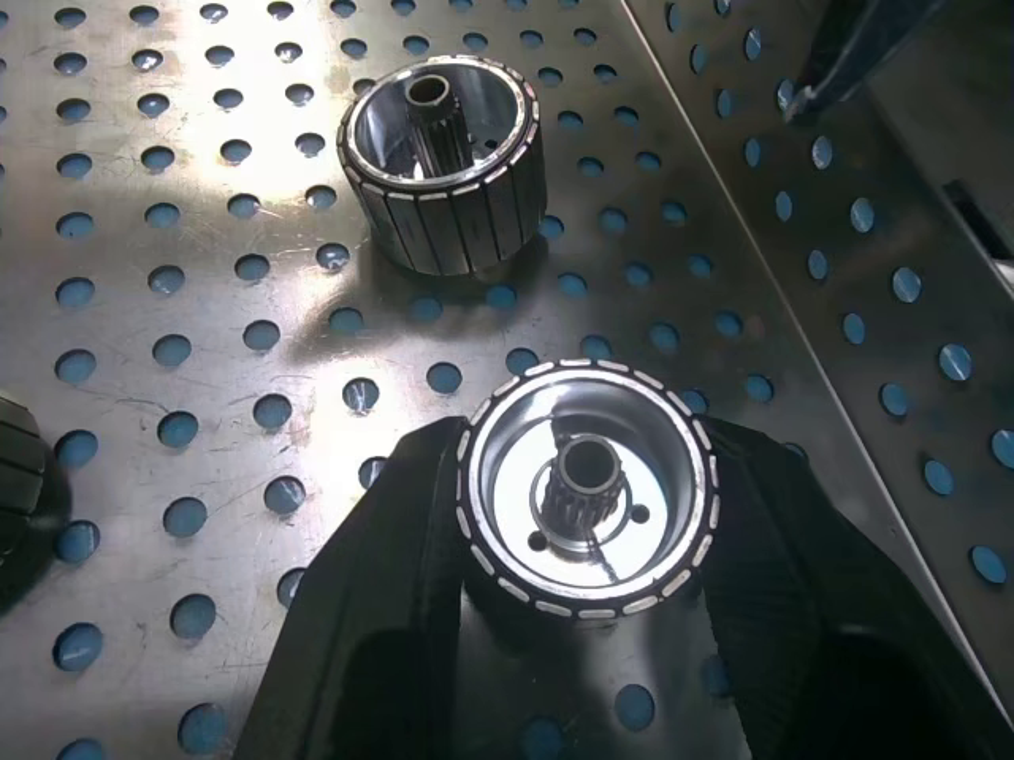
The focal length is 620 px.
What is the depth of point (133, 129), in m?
0.129
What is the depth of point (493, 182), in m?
0.106
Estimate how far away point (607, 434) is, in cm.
10.2
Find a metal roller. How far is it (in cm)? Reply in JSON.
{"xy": [441, 141], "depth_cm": 11.0}
